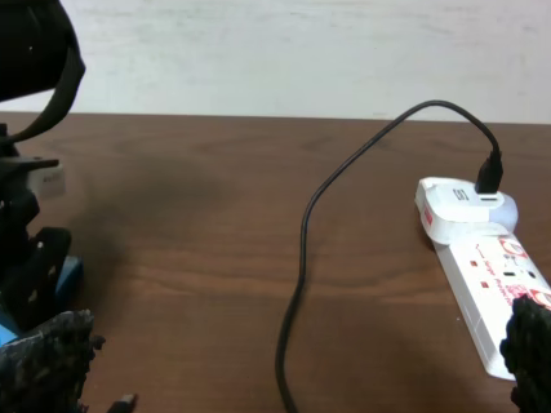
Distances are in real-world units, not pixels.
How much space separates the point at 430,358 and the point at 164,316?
0.608ft

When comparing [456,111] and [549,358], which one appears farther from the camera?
[456,111]

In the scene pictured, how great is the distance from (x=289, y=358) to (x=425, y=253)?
155 millimetres

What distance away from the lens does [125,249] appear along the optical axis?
36.8cm

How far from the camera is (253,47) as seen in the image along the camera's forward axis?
1.789 ft

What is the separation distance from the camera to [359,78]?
557 millimetres

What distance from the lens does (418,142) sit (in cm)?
52.9

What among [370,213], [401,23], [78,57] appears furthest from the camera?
[401,23]

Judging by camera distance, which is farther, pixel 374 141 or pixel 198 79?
pixel 198 79

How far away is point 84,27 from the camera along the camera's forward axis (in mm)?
549

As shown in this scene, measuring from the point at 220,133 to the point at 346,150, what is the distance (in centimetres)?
16.9

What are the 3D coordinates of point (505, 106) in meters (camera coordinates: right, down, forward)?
(0.316, -0.138, 0.562)

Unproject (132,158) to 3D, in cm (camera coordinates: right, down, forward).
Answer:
(-17.2, -5.8, 50.5)

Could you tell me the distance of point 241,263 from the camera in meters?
0.349

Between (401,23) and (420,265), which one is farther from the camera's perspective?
(401,23)

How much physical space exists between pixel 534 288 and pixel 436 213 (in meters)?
0.083

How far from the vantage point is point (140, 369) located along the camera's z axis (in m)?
0.271

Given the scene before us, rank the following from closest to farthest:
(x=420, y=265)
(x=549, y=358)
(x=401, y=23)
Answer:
(x=549, y=358), (x=420, y=265), (x=401, y=23)

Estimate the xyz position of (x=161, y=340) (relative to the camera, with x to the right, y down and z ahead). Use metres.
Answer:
(-0.077, 0.091, 0.289)

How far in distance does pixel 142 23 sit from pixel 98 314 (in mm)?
394

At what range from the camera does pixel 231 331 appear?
0.964 feet

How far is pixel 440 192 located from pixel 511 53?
0.320m

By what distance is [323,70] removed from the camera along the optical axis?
0.555 meters
